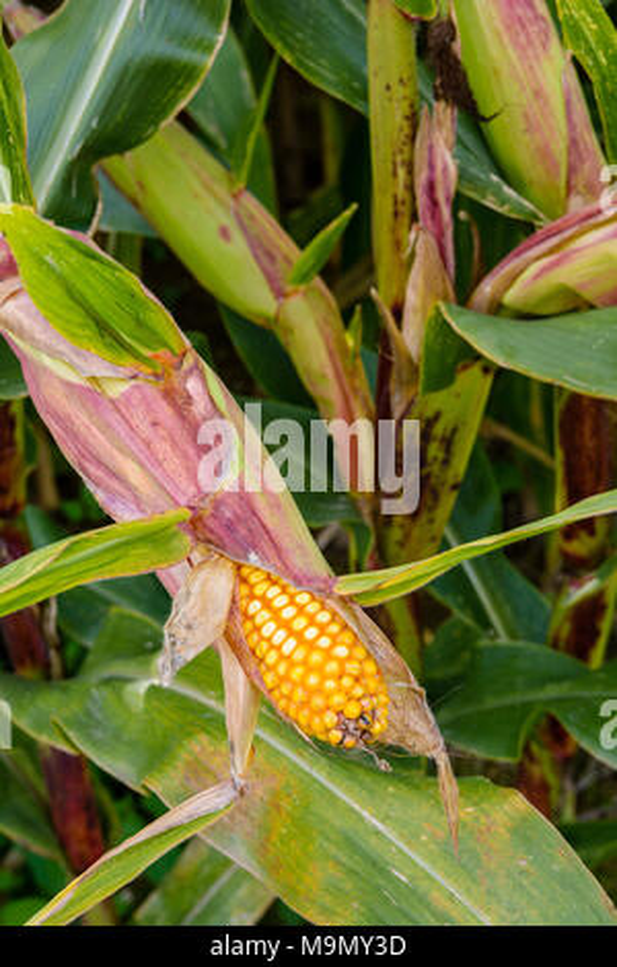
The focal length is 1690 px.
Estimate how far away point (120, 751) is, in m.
0.874
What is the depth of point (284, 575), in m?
0.680
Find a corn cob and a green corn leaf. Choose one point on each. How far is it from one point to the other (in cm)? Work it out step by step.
Corn cob: at (311, 661), depth ≈ 64.5 cm
Green corn leaf: at (136, 854), depth ≈ 69.8 cm
Difference across the image ≈ 11.2 cm
Depth difference = 69.8 − 64.5 = 5.3 cm
Straight-line distance = √(difference across the image² + depth difference²) = √(11.2² + 5.3²) = 12.4 cm
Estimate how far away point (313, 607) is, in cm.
66.4
